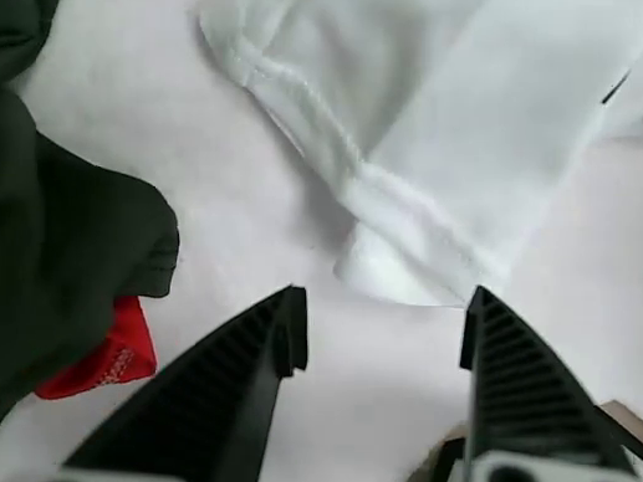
Prompt: Which is further into the scene, the red cloth at [106, 364] or the black shirt at [25, 215]? Answer in a sentence.
Response: The red cloth is the farther one.

Prompt: Which is further into the scene, the surface at [54, 396] or the surface at [485, 420]? Answer in a sentence.
Response: The surface at [54, 396] is the farther one.

Prompt: Which is further into the scene, the surface at [404, 369] or the surface at [85, 153]? Answer in a sentence.
Response: The surface at [404, 369] is the farther one.

Prompt: Which is further into the scene, the surface at [127, 107] or the surface at [505, 368]? Answer in a sentence.
Response: The surface at [127, 107] is the farther one.

Prompt: What depth would a depth sensor at the camera report for the surface at [527, 292] in millimeters? Answer in a sentence.
Response: The camera is 214 millimetres from the surface at [527, 292].

Prompt: Work out how far the surface at [485, 420] is from the red cloth at [106, 364]. [millimeters] Tell me briefly.
Response: Estimated: 136 millimetres.

Prompt: Estimate the true distance between the black shirt at [25, 215] and the surface at [505, 368]. [millimeters] Tell me briefly.
Response: Around 130 millimetres.

